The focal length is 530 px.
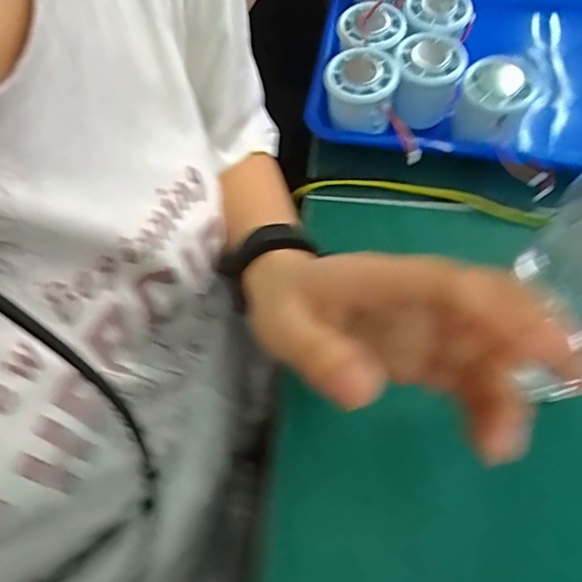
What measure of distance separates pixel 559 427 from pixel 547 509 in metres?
0.084

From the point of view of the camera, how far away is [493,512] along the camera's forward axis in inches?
21.17

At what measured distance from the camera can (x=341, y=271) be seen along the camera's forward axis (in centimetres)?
22.1

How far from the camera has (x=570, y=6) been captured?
577 millimetres

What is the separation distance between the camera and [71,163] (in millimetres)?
221

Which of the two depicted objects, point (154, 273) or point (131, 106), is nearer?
point (131, 106)

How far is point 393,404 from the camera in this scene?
2.049 feet

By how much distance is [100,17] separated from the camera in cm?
22.4

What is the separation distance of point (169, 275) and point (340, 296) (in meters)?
0.107

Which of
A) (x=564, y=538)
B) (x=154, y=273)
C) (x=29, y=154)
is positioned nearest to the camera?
(x=29, y=154)

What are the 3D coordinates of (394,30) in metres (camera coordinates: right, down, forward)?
(0.086, -0.217, 0.440)

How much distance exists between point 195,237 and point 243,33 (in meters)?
0.136

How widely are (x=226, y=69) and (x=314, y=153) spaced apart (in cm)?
15.5

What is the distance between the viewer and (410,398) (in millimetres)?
613

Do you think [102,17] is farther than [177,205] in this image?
No

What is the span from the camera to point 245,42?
32.8 centimetres

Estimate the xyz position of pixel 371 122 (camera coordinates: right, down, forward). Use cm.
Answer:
(6.6, -13.8, 43.2)

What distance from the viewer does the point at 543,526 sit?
50.0 centimetres

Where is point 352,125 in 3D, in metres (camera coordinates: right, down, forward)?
(0.051, -0.138, 0.441)

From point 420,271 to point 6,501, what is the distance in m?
0.193

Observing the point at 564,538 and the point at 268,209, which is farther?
the point at 564,538

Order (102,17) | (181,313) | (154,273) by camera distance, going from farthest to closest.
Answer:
(181,313) > (154,273) > (102,17)

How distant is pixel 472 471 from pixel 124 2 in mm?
524
